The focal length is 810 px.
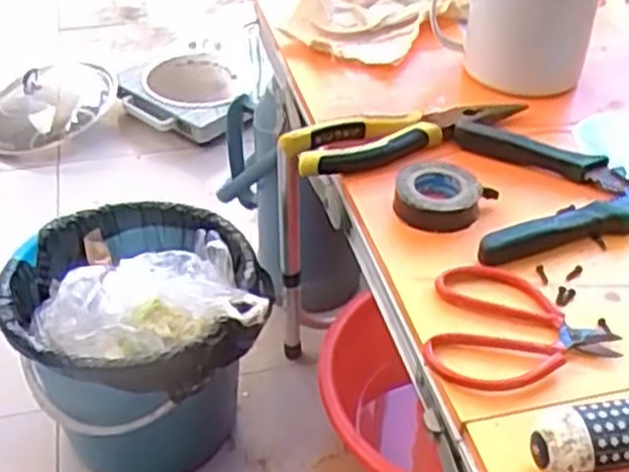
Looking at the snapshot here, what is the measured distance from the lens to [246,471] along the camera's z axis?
3.301 ft

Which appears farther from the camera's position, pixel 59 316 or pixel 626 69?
pixel 59 316

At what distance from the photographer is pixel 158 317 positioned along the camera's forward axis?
0.901 metres

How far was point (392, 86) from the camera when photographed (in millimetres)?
639

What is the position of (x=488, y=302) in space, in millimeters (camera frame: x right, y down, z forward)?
(97, 37, 450)

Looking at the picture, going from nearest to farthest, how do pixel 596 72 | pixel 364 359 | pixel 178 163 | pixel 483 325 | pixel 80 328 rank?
pixel 483 325, pixel 596 72, pixel 80 328, pixel 364 359, pixel 178 163

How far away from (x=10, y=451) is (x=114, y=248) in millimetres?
315

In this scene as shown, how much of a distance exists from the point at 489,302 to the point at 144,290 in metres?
0.520

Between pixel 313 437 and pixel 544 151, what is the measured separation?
1.915ft

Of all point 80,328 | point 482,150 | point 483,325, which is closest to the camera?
point 483,325

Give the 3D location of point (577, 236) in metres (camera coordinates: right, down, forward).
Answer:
(0.159, 0.000, 0.488)

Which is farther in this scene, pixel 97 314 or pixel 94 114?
pixel 94 114

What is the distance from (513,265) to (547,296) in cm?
2.7

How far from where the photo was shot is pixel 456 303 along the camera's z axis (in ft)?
1.516

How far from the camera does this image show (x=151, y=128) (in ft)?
5.278

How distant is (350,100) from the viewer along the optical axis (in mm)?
635

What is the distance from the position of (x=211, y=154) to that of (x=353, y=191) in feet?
3.165

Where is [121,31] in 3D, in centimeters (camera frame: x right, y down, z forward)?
(-44.8, -47.4, 189.6)

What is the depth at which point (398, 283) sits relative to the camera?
478mm

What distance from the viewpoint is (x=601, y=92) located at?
63.1 cm

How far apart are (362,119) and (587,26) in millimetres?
184

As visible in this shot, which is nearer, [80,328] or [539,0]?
[539,0]

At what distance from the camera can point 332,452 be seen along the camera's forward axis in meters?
1.003
